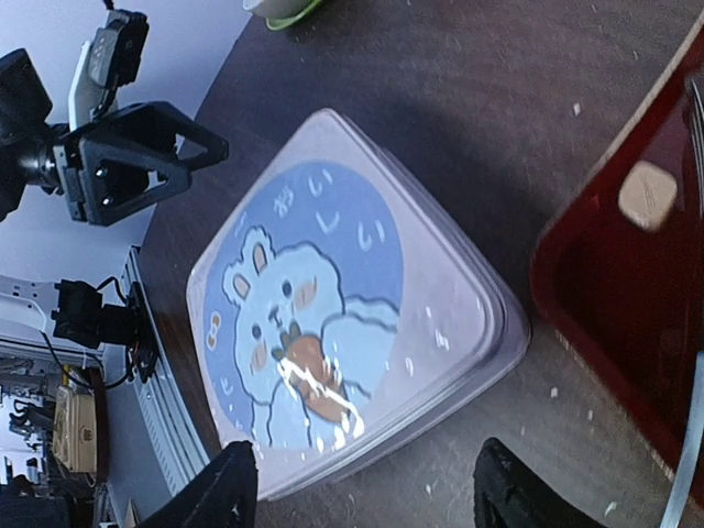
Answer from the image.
**To blur out the part of the red tray at pixel (617, 286) for privacy, which half of the image can stay sharp, left or right?
a) right
b) left**
b) left

**If you were aiming the camera, would you swing it right or left to put the red tray at pixel (617, 286) dead centre?
a) left
b) right**
b) right

